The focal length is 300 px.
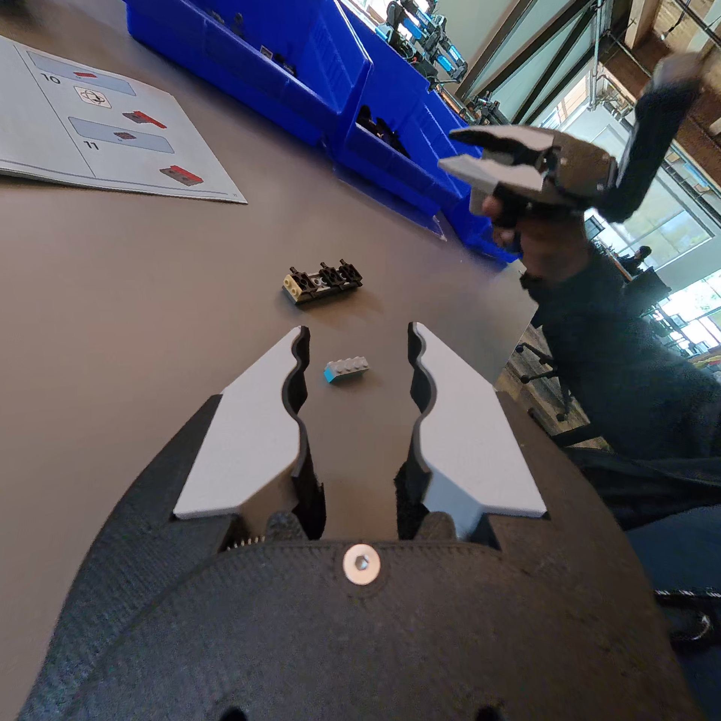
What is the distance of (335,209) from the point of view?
328mm

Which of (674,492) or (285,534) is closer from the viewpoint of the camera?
(285,534)

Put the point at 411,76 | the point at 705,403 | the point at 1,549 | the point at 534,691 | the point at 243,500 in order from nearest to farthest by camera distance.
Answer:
the point at 534,691 → the point at 243,500 → the point at 1,549 → the point at 705,403 → the point at 411,76

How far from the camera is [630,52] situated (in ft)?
16.028

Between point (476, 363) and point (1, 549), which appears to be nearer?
point (1, 549)

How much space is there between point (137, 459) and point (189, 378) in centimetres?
4.1

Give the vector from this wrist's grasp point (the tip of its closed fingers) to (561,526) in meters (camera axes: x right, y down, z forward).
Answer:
(0.039, 0.049, -0.093)

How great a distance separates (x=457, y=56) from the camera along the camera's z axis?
6.810ft

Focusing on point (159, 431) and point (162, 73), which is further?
point (162, 73)

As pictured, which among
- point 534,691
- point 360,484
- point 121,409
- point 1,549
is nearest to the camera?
point 534,691

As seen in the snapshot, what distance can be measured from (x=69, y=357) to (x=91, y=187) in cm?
11.2

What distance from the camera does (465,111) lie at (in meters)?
3.599

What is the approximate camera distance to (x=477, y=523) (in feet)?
0.207

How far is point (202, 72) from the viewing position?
30.0 centimetres

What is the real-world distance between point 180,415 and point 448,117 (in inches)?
24.36

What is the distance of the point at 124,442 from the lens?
0.122 m

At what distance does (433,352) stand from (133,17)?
400mm

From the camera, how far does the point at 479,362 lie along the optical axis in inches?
13.17

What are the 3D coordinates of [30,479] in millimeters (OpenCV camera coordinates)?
(-111, 40, 102)

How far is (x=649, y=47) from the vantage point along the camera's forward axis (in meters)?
4.887

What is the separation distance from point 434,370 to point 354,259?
0.729ft

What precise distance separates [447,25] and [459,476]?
5.282 metres

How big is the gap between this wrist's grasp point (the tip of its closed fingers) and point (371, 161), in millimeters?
337

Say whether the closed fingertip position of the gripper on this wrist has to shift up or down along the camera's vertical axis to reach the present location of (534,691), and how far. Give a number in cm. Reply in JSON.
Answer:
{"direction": "down", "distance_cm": 5.8}

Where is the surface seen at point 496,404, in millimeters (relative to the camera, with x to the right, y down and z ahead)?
(40, 13, 88)

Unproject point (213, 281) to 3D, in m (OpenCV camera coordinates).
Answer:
(-0.091, -0.049, 0.187)

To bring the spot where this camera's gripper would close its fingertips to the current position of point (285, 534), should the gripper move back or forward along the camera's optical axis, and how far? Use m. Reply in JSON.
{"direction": "back", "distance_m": 0.095}
